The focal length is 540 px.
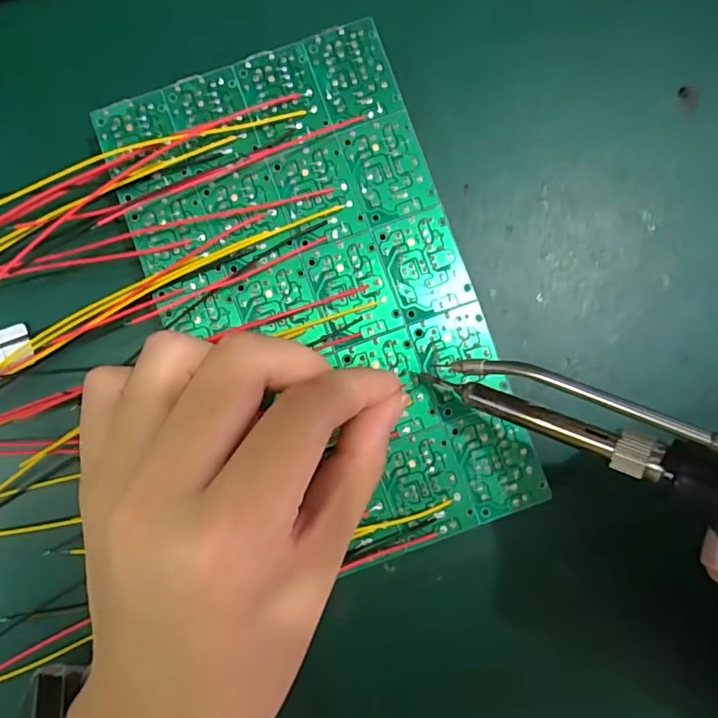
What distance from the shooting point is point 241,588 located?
0.384ft

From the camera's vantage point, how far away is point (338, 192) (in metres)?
0.180

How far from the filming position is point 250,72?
0.583ft

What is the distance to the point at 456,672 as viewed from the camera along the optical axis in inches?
8.06

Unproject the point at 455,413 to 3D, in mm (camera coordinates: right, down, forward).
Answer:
(32, 18, 183)

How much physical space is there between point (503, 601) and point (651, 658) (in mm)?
54

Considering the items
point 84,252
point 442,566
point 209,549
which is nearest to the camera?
point 209,549

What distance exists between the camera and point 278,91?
178 mm

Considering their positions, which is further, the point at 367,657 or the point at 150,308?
the point at 367,657

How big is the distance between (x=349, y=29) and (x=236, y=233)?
0.265ft

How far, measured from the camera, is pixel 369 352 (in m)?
0.181

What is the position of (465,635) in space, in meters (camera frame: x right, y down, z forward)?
(0.038, 0.099, 0.202)

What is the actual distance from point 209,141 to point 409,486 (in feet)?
0.440

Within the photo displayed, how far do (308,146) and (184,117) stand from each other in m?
0.043

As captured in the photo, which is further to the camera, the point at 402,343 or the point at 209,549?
the point at 402,343

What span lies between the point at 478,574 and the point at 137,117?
7.81 inches

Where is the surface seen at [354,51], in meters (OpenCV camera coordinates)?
(-0.002, -0.106, 0.180)

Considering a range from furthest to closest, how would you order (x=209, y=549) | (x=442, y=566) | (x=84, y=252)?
(x=442, y=566)
(x=84, y=252)
(x=209, y=549)

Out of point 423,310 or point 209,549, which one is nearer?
point 209,549

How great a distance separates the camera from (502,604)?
20.1 cm

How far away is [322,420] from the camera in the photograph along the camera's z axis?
0.449ft

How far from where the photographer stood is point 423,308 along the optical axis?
182 millimetres
